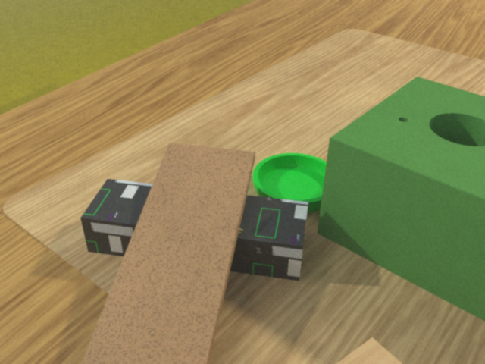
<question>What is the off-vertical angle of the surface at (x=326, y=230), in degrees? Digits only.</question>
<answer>0</answer>
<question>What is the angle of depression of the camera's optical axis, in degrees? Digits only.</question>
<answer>36</answer>
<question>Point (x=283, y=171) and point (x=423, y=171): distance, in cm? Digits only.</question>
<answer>14.3</answer>
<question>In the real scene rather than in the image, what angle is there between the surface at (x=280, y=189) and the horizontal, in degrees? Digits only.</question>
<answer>0</answer>
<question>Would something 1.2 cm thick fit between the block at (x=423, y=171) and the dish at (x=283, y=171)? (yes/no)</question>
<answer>No</answer>
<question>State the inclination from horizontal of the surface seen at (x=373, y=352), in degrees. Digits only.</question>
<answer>0</answer>
